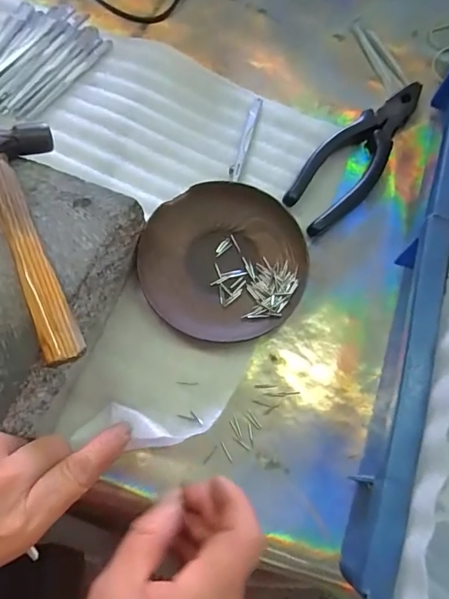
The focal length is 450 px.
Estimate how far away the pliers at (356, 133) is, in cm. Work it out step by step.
Edge pixels: (283, 201), (422, 88)
True span across the view ≈ 14.0 cm
Apparent span = sqrt((422 - 283)^2 + (201 - 88)^2) = 179 px
Distance = focal length * true span / apparent span = 450 * 14.0 / 179 = 35.2 cm
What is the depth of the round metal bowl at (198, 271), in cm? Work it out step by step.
Edge pixels: (135, 262), (308, 262)
True span across the view ≈ 12.1 cm
Apparent span = 308 - 135 = 173 px
Distance = focal length * true span / apparent span = 450 * 12.1 / 173 = 31.5 cm
